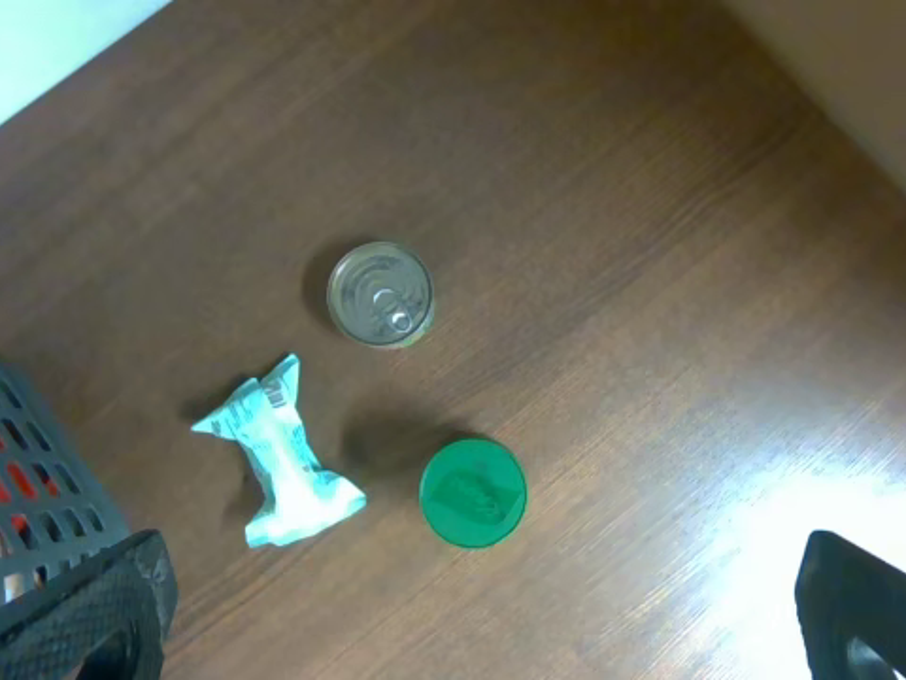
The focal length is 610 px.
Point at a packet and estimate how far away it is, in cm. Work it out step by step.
Pixel: (312, 499)
Endpoints: (241, 386), (312, 533)
Size in the image = √((312 - 241)² + (533 - 386)²) = 163 px
Real size ≈ 11.4 cm
Distance from the camera = focal length × real size / size in the image = 610 × 11.4 / 163 = 42.7 cm
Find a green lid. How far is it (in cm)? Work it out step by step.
Pixel: (470, 488)
Endpoints: (472, 439), (472, 546)
Size in the image = 546 - 439 = 107 px
Real size ≈ 6.4 cm
Distance from the camera = focal length × real size / size in the image = 610 × 6.4 / 107 = 36.5 cm
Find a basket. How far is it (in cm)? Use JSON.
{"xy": [6, 516], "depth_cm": 32.9}
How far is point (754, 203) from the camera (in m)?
0.484
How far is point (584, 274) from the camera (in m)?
0.475
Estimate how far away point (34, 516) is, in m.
0.349
